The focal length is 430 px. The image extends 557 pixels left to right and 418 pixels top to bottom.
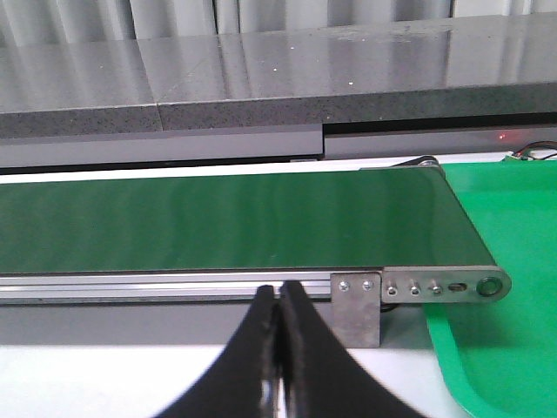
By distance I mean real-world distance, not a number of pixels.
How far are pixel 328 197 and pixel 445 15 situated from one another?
925mm

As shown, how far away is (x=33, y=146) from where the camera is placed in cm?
62.4

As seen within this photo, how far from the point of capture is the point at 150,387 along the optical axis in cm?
30.3

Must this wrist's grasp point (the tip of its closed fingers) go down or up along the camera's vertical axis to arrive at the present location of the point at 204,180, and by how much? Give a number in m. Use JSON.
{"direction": "up", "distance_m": 0.050}

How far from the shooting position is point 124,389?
30.3cm

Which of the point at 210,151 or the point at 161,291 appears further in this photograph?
the point at 210,151

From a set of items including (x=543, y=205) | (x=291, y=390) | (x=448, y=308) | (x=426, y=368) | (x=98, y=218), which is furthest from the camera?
(x=543, y=205)

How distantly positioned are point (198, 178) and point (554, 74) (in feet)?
1.596

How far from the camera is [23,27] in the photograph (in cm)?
116.6

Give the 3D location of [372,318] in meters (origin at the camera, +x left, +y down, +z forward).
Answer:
(-0.069, 0.084, 0.305)

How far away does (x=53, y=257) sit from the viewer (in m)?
0.324

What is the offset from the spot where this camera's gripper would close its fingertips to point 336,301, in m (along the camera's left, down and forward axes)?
(-0.039, 0.040, 0.184)

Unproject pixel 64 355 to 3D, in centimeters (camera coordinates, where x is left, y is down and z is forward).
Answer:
(16.2, 12.1, 33.3)

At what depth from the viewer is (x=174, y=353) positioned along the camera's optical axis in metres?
0.328

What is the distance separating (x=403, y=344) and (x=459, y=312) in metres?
0.057

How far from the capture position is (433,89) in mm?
546

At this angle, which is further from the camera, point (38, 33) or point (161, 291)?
point (38, 33)

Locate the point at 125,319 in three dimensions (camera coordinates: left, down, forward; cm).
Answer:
(12.7, 10.1, 36.5)

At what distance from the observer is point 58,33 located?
117.0cm

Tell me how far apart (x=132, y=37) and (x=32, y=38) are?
27.5 cm

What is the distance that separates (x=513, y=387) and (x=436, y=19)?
3.216ft

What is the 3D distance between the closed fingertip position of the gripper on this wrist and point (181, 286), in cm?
20.3

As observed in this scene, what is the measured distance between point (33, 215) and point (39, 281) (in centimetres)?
9.7

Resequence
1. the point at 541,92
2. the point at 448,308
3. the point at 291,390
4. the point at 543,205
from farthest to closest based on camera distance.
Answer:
the point at 541,92, the point at 543,205, the point at 448,308, the point at 291,390

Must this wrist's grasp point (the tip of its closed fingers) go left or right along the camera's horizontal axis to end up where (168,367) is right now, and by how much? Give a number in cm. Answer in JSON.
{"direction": "left", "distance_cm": 8.2}

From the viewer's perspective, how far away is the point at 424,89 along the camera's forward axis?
0.549 metres

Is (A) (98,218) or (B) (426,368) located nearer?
(B) (426,368)
